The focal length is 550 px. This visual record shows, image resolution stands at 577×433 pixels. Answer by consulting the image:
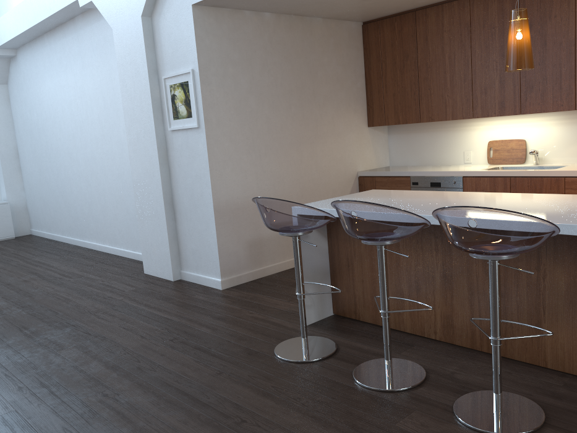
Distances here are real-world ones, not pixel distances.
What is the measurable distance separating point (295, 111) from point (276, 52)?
61cm

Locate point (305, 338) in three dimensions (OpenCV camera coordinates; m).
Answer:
(0.11, 0.77, 3.46)

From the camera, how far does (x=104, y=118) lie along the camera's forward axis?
6.66 metres

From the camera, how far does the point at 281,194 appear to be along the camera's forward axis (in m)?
5.46

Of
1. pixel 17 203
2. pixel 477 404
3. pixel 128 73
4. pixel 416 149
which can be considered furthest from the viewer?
pixel 17 203

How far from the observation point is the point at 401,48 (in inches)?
229

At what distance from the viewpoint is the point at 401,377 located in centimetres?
298

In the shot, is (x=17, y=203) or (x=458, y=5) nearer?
(x=458, y=5)

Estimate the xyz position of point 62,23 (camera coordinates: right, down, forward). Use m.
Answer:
(-2.90, -2.48, 7.04)

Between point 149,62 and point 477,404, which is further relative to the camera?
point 149,62

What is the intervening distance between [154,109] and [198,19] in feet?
3.24

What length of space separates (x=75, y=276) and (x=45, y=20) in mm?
3264

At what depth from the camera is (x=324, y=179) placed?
19.3 feet

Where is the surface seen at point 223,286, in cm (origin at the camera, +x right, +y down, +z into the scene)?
(-60, 64, 502)

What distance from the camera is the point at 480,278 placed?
10.3 ft

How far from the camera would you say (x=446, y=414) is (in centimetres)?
259

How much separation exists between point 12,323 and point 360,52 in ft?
14.5

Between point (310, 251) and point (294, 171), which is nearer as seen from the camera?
point (310, 251)

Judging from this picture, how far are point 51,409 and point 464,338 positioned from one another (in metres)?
2.40

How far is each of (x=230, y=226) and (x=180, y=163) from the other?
0.78 metres

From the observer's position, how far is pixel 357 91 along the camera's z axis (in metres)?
6.16

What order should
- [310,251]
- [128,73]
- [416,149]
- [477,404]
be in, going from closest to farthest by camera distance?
1. [477,404]
2. [310,251]
3. [128,73]
4. [416,149]

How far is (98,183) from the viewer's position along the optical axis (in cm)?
711
